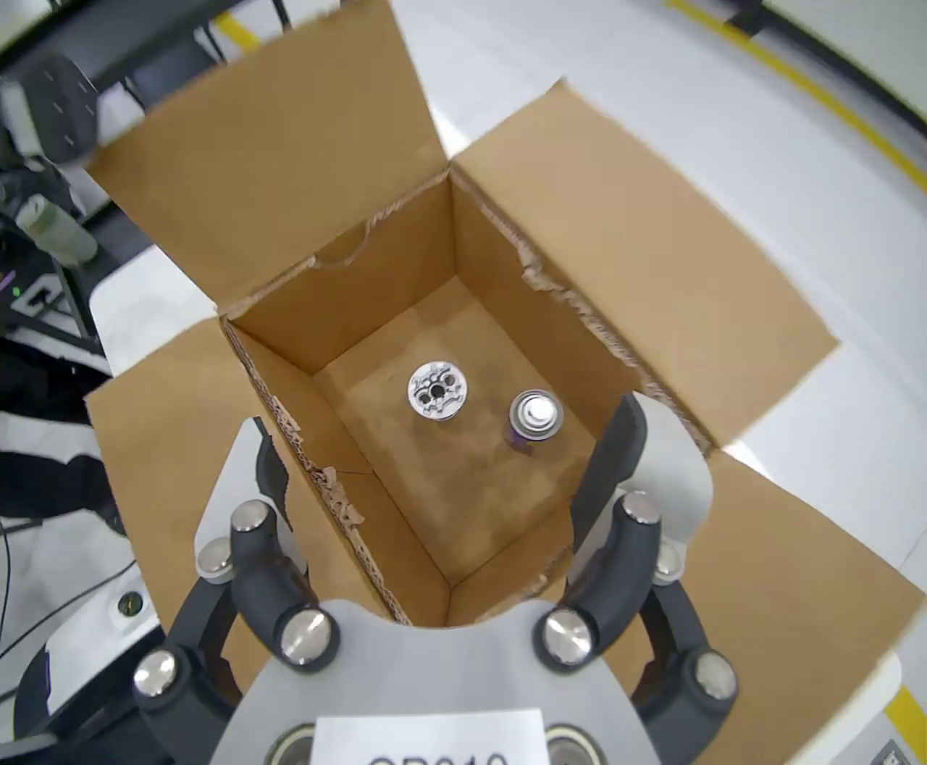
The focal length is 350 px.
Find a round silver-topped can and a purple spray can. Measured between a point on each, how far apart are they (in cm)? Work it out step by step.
Round silver-topped can: at (439, 389), depth ≈ 34.9 cm
Purple spray can: at (534, 414), depth ≈ 28.8 cm
Gap across the image ≈ 8.2 cm
Depth gap = 34.9 − 28.8 = 6.1 cm
Distance = √(gap across the image² + depth gap²) = √(8.2² + 6.1²) = 10.2 cm
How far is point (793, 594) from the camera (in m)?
0.15
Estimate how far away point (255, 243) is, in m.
0.27
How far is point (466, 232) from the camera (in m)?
0.34
